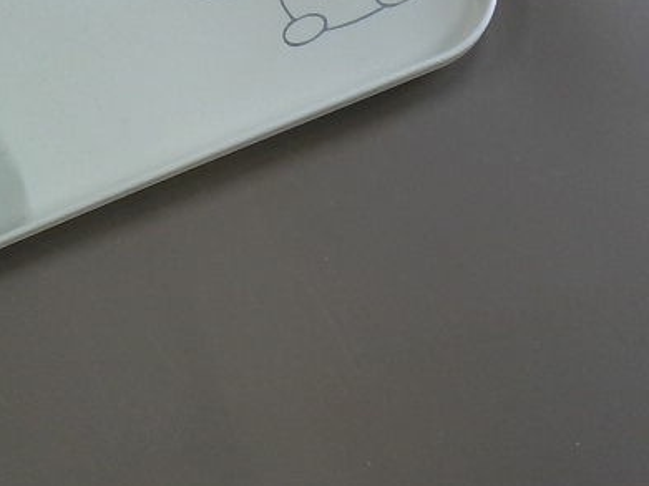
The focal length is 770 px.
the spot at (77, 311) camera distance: 12.5 inches
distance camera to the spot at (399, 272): 11.9 inches
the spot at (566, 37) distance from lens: 12.3 inches
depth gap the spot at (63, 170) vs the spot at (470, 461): 1.8 inches
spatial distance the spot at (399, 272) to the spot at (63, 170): 5.8 inches
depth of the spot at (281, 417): 11.7 inches
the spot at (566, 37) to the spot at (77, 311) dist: 9.0 inches
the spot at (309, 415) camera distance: 11.7 inches
